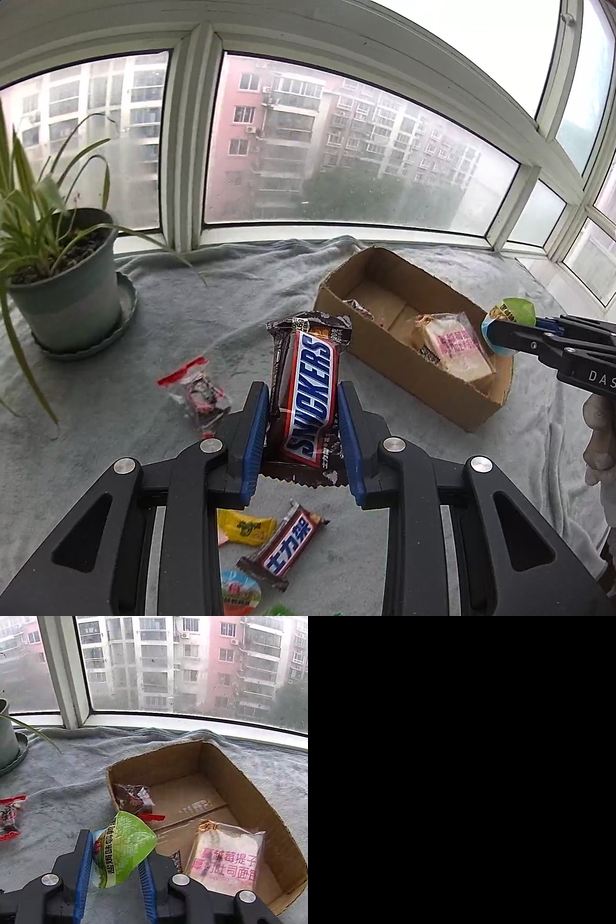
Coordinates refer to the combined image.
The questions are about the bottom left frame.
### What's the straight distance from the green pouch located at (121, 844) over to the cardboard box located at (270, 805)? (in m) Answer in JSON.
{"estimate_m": 0.220}

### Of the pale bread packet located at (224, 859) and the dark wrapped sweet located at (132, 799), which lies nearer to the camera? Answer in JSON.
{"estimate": "pale bread packet"}

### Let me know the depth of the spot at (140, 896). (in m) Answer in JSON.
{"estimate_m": 0.225}

